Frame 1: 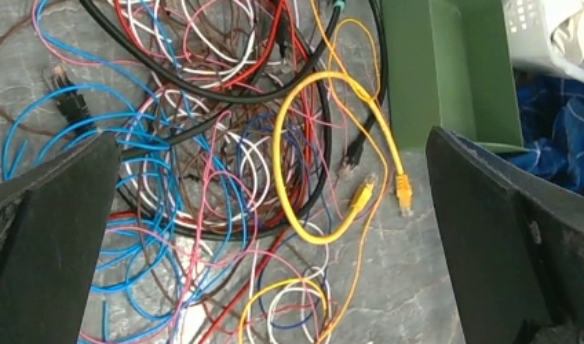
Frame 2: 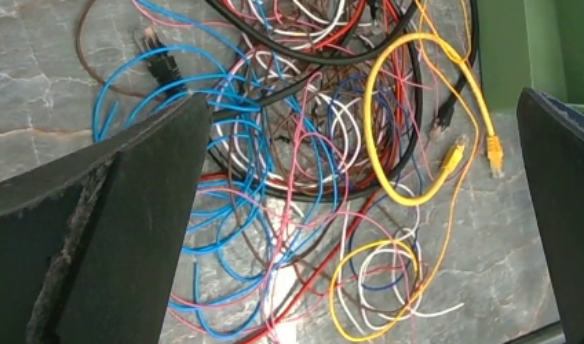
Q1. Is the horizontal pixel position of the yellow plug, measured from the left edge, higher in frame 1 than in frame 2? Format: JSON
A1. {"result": "no"}

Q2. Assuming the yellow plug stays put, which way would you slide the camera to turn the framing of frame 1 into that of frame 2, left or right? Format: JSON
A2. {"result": "left"}

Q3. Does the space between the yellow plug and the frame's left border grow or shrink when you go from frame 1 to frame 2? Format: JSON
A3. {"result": "grow"}

